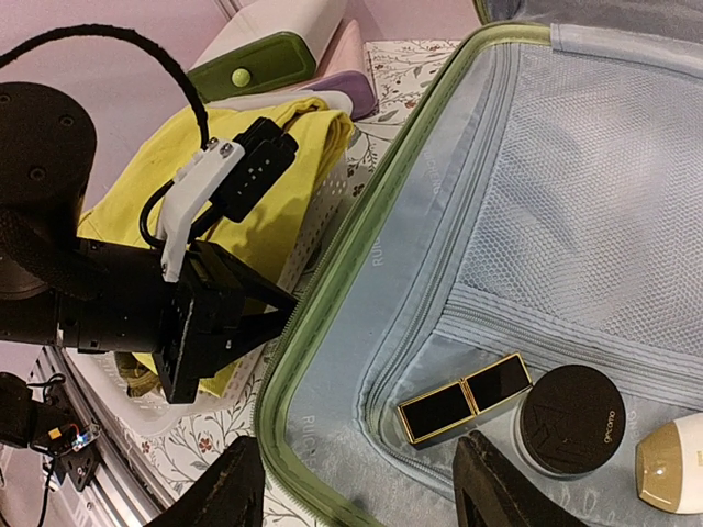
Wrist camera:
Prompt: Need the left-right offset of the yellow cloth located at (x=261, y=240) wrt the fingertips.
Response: left 6.3 centimetres

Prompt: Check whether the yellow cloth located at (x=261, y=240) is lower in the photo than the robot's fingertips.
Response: no

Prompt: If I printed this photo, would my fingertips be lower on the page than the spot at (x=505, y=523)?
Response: no

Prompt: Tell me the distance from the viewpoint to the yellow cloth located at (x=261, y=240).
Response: about 24.9 centimetres

